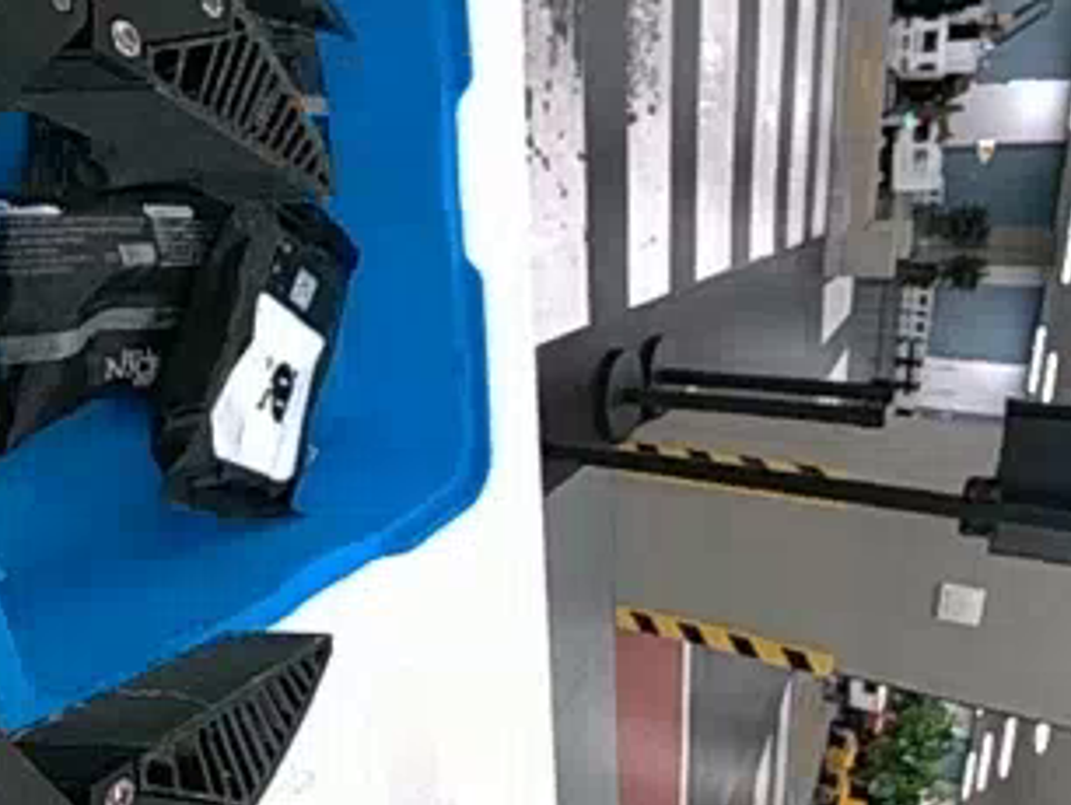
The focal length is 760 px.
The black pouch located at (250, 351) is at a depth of 29.2 cm.
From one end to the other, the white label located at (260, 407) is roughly 6.6 cm.
